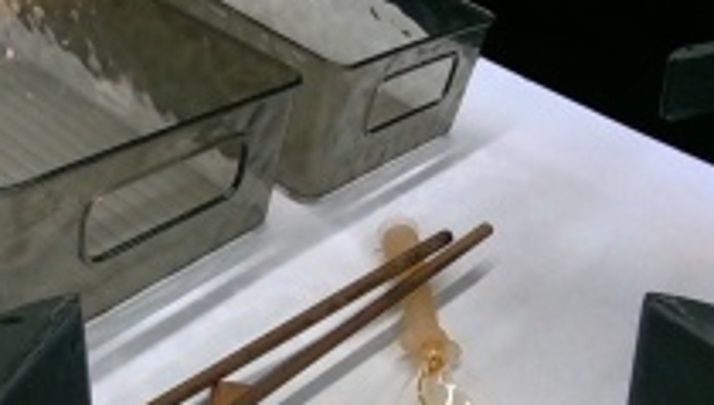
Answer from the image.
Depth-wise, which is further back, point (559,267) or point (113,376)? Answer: Point (559,267).
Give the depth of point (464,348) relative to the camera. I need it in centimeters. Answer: Approx. 31.8 centimeters.
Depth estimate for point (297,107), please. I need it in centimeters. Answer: Approx. 35.7 centimeters.
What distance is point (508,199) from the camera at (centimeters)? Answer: Approx. 43.5 centimeters.
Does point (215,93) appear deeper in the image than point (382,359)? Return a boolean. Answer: True
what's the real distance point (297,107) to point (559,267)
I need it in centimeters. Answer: Approx. 15.8 centimeters.
